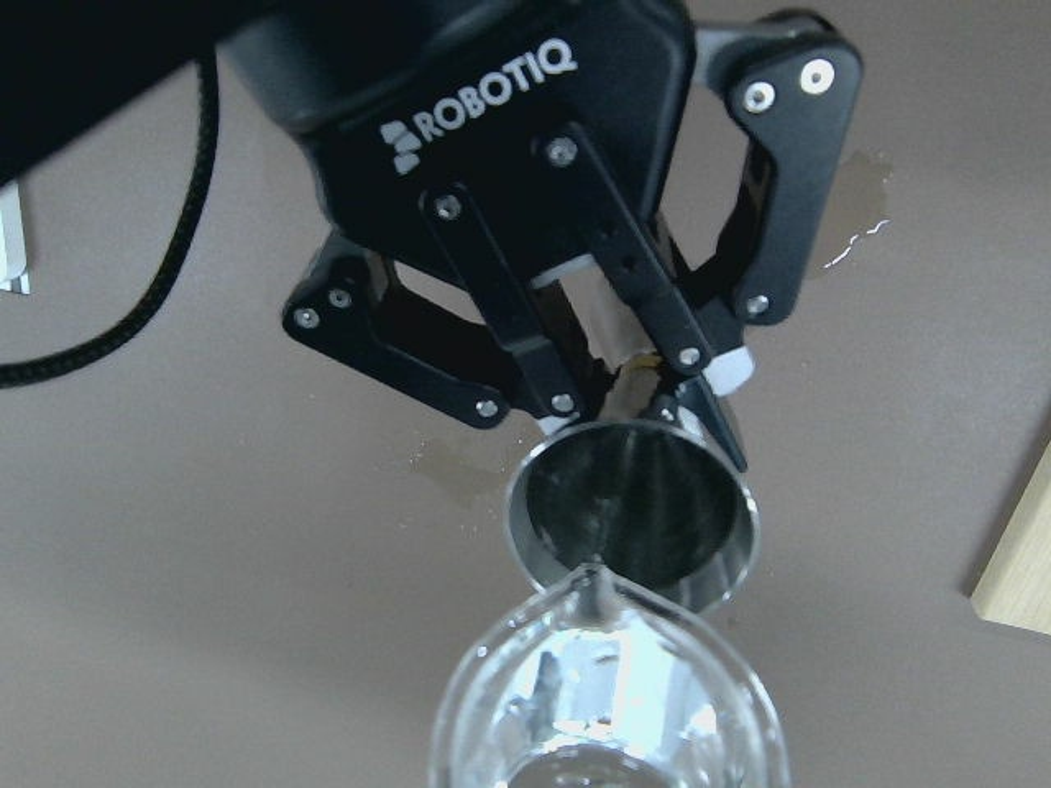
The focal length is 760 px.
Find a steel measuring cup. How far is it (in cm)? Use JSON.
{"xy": [631, 519], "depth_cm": 17.9}
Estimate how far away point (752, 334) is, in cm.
38.9
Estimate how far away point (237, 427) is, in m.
0.463
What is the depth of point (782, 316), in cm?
16.5
